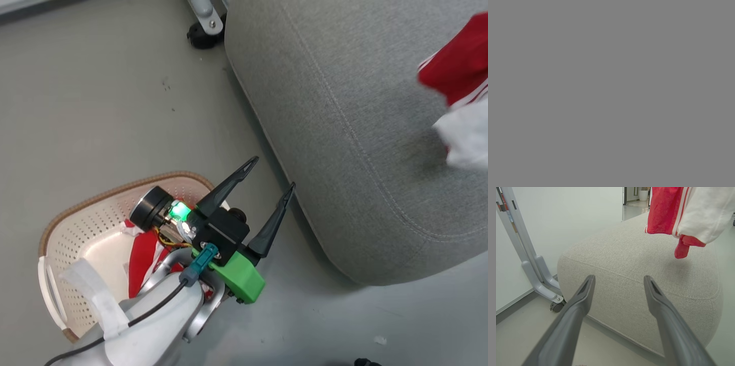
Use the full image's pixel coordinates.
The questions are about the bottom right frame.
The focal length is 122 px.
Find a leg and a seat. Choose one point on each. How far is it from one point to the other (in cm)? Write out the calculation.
Leg: pixel (541, 286), depth ≈ 64.9 cm
Seat: pixel (643, 269), depth ≈ 32.2 cm
Gap across the image ≈ 48.2 cm
Depth gap = 64.9 − 32.2 = 32.7 cm
Straight-line distance = √(gap across the image² + depth gap²) = √(48.2² + 32.7²) = 58.2 cm
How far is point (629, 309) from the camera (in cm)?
32.3
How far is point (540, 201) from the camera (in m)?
0.566
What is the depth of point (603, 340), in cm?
49.9
